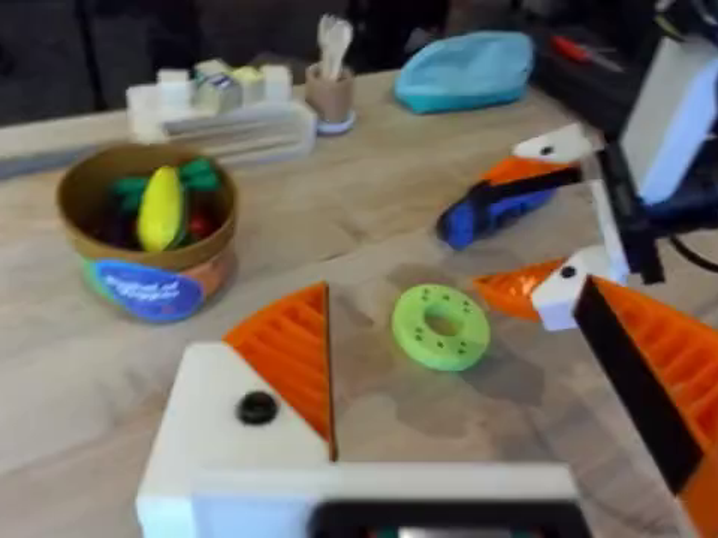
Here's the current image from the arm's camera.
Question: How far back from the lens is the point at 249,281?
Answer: around 504 millimetres

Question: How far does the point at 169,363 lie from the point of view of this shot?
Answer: around 429 millimetres

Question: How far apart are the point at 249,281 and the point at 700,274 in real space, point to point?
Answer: around 522 millimetres

